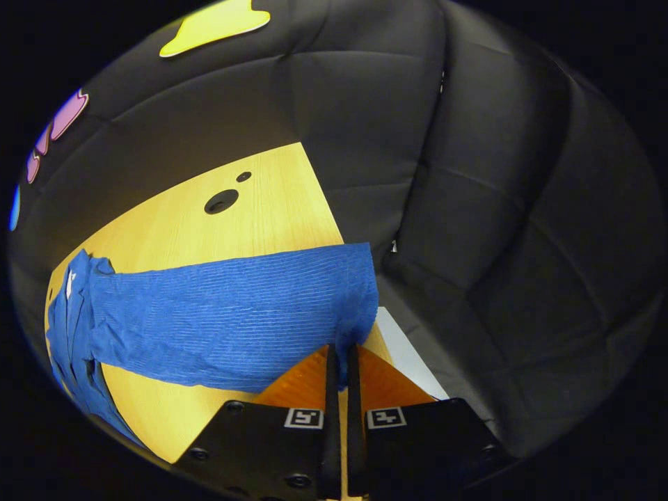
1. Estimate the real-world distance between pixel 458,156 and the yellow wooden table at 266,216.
It comes to 39.5 centimeters.
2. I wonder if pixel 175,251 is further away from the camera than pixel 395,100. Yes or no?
no
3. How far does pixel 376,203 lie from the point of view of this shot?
Maybe 56.0 centimeters.
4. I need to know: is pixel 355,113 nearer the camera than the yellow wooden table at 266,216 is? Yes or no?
no
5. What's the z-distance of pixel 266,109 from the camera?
I'd say 30.1 centimeters.
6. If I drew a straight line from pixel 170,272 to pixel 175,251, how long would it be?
It comes to 4.5 centimeters.
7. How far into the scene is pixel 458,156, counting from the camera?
The camera is 37.1 centimeters from pixel 458,156.
